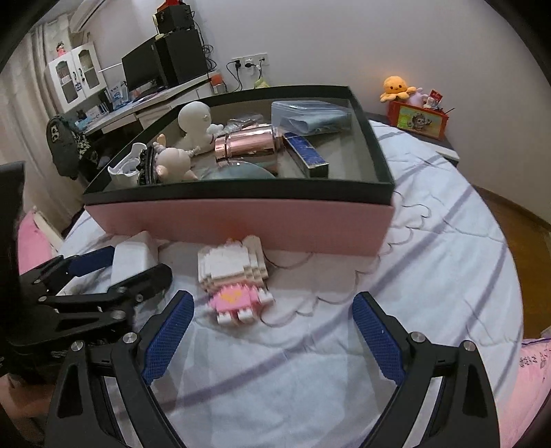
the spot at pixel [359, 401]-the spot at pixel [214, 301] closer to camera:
the spot at pixel [359, 401]
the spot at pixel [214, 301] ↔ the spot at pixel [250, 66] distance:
1444 millimeters
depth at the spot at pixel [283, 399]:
87 millimeters
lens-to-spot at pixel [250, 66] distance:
1026 millimeters
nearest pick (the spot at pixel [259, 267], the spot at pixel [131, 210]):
the spot at pixel [259, 267]
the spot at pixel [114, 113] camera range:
1233 millimeters
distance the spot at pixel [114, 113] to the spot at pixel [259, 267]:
2063 millimeters
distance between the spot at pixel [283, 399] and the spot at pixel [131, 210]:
174 millimeters
